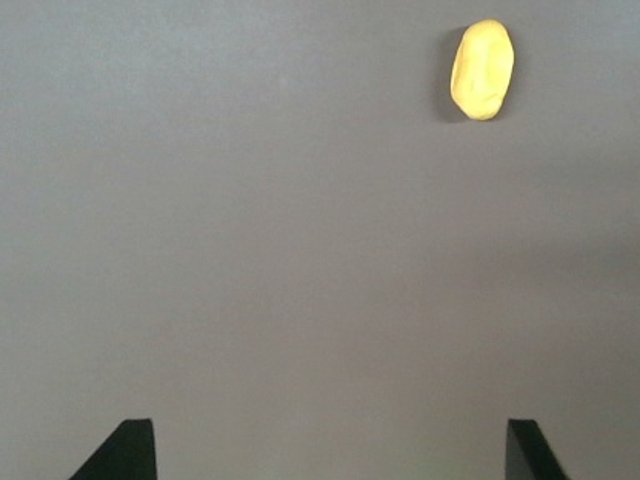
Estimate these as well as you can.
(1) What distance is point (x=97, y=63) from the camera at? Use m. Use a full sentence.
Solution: Point (x=97, y=63) sits 0.628 metres from the camera.
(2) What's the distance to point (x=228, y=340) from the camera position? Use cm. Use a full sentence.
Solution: Measured from the camera, point (x=228, y=340) is 68.2 centimetres away.
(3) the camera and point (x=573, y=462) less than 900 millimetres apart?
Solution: Yes
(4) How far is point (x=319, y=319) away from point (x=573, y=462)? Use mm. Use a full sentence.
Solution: A straight line from point (x=319, y=319) to point (x=573, y=462) would be 336 millimetres long.
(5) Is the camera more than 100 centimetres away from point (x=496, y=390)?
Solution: No
